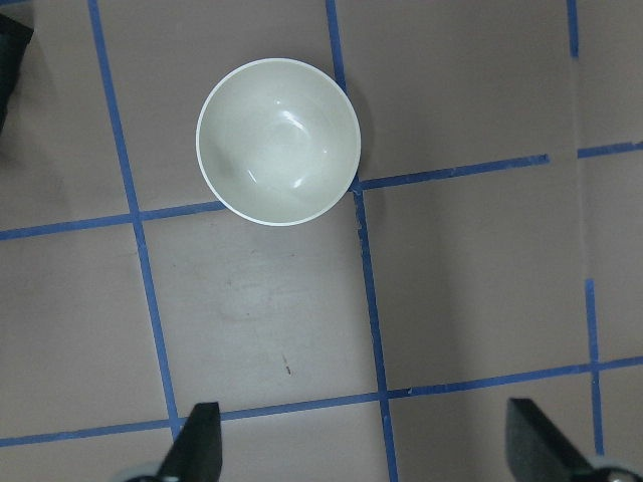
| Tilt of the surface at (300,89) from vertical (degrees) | 32 |
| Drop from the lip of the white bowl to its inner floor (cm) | 6 |
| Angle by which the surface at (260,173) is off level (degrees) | 2 |
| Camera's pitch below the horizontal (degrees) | 83 |
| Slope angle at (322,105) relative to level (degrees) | 56 |
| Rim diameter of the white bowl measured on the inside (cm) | 15 |
